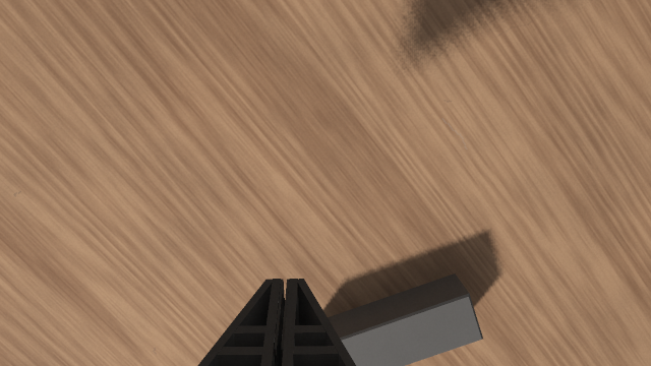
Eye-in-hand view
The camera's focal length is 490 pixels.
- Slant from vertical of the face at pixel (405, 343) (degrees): 90°
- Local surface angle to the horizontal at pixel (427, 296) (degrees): 90°
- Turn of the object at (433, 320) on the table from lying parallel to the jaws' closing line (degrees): 19°
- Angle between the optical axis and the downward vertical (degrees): 14°
